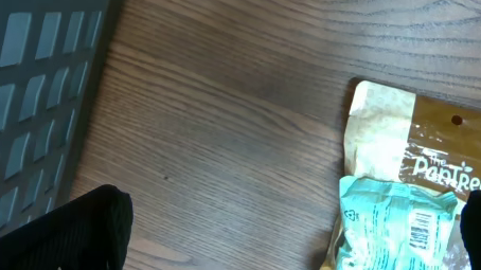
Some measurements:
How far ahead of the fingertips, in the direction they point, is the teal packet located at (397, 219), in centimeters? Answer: about 10.1 centimeters
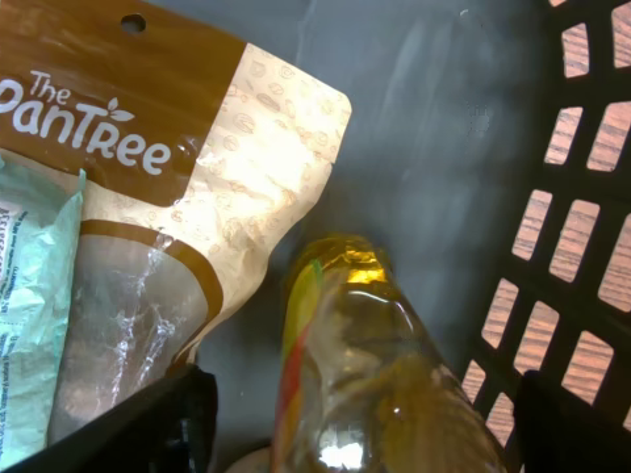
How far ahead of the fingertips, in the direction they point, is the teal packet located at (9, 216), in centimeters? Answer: about 3.5 centimeters
